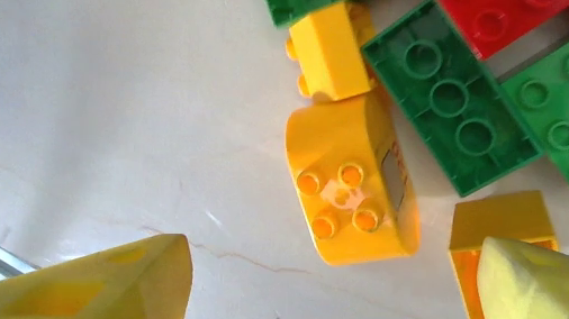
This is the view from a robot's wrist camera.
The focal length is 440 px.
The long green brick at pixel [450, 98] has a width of 1.2 inches.
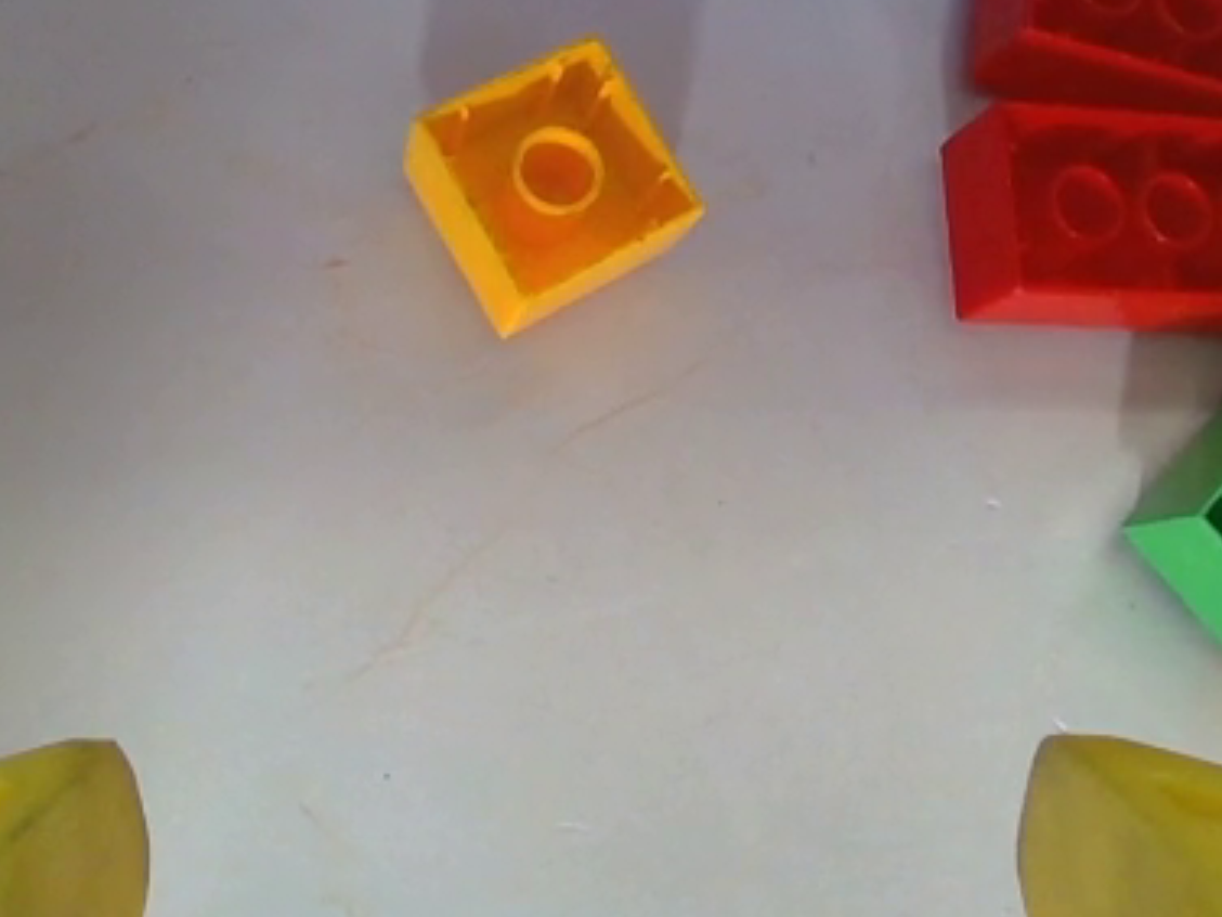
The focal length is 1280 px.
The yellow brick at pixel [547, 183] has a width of 1.3 inches.
